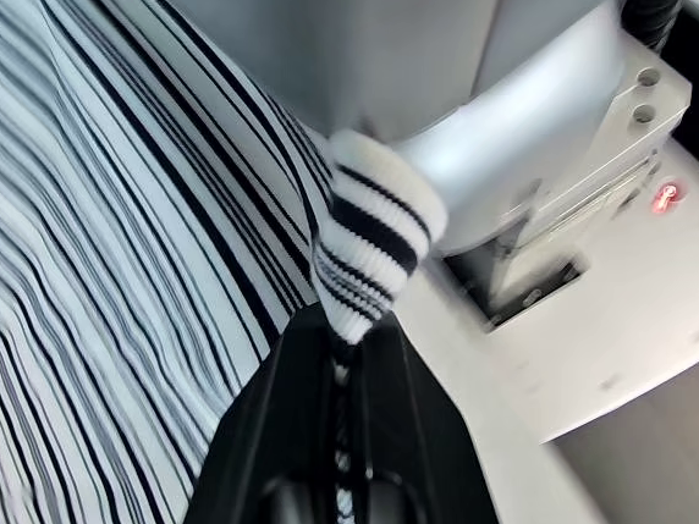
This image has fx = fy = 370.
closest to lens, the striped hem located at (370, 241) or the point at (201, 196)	the striped hem located at (370, 241)
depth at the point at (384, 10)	6.5 cm
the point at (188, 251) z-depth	12.9 cm
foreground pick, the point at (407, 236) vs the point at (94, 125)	the point at (407, 236)
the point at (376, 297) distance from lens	6.4 cm
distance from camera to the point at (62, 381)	15.2 cm
